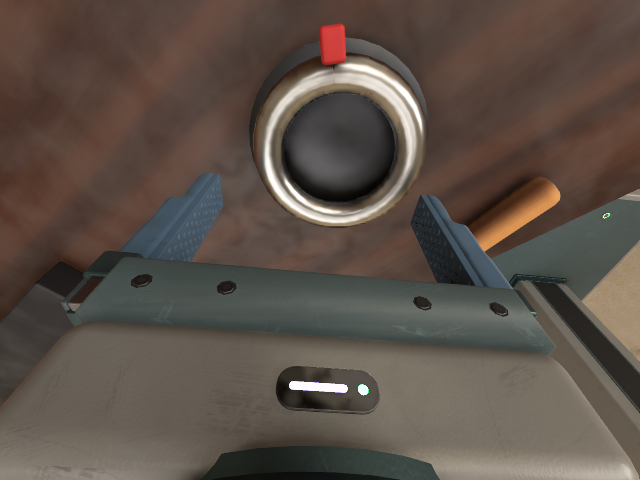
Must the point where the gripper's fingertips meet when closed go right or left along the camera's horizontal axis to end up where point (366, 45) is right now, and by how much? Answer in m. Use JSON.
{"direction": "right", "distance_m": 0.024}

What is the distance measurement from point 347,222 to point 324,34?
0.332ft

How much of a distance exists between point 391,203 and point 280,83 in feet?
0.301

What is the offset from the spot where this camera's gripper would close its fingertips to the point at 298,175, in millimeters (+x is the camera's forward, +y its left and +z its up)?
(25, 14, 20)

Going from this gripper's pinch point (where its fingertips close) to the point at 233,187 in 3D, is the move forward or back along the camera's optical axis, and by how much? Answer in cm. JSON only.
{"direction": "forward", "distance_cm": 5.0}

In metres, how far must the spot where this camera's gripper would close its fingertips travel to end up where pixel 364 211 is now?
0.034

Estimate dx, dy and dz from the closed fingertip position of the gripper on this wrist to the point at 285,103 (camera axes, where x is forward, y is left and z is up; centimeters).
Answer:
(-2.0, 1.8, 4.6)

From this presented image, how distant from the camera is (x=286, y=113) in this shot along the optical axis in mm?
146

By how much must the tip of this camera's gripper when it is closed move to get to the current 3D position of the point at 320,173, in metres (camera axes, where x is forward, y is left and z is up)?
(0.024, 0.000, 0.021)

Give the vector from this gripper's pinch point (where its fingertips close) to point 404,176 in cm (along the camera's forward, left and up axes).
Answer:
(0.3, -4.9, 1.4)

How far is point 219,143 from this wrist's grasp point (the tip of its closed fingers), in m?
0.087

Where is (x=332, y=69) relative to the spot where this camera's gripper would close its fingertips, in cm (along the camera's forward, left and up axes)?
(-2.9, -0.6, 5.8)

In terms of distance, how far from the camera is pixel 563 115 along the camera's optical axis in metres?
0.181

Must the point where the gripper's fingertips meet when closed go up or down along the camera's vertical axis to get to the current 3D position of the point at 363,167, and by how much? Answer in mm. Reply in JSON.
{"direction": "up", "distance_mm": 24}

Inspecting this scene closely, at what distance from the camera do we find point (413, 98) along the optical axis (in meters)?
0.143

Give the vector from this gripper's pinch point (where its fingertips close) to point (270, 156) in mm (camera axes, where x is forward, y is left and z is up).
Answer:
(-3, 28, 24)

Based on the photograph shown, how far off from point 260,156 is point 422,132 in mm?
90

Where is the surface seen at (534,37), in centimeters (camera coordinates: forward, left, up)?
(15.7, -11.9, 11.3)

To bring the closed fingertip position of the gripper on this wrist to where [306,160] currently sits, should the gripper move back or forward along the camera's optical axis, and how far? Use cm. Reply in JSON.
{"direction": "forward", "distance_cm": 1.9}

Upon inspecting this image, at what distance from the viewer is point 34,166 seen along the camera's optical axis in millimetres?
204
